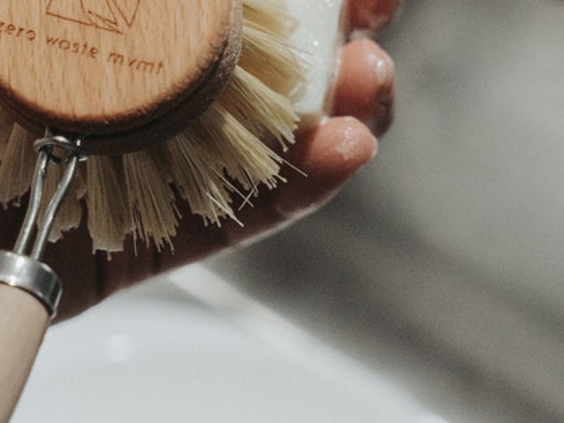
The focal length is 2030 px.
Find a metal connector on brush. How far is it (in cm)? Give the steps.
Pixel: (35, 228)
Endpoints: (20, 290), (63, 136)
Apparent size = √((63 - 20)² + (290 - 136)²) = 160 px
Actual size ≈ 2.8 cm
Depth = focal length × actual size / apparent size = 2030 × 2.8 / 160 = 35.5 cm
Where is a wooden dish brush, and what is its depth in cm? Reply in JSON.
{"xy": [78, 131], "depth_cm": 37.1}
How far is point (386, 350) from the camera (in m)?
0.600
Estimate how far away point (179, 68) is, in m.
0.367
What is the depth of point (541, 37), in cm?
52.6
